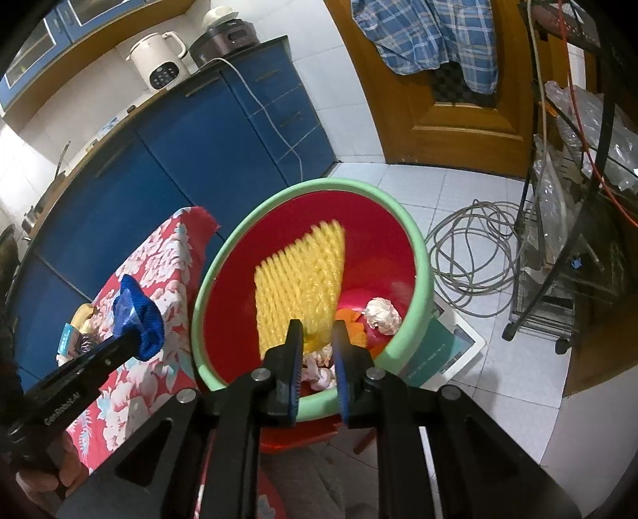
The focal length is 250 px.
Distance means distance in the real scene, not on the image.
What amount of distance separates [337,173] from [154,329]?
4.098ft

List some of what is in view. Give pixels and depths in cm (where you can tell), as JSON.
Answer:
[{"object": "grey cable coil", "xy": [475, 256]}, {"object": "crumpled white wad", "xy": [383, 314], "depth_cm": 36.9}, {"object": "red bin", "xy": [239, 319], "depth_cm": 29.9}, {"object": "wire rack", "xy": [573, 236]}, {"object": "yellow foam net", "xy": [298, 288]}]

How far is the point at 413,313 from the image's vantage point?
153mm

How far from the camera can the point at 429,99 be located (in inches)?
28.80

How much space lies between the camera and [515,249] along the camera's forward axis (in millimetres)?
627

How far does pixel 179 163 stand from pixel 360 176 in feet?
2.798

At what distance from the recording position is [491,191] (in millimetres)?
796

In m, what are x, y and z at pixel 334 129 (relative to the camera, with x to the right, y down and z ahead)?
(0.091, -0.698, 1.137)

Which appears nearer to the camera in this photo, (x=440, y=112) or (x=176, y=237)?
(x=176, y=237)

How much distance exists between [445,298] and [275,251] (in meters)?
0.565

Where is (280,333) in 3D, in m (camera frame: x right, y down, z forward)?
(-0.022, 0.041, 0.140)

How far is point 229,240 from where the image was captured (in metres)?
0.293

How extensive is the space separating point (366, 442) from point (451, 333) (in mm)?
346

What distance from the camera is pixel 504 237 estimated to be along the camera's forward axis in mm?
670

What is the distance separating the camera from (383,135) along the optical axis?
1.001 metres

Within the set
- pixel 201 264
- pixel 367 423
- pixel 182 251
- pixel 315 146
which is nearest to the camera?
pixel 367 423

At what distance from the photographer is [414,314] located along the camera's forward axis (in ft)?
0.500
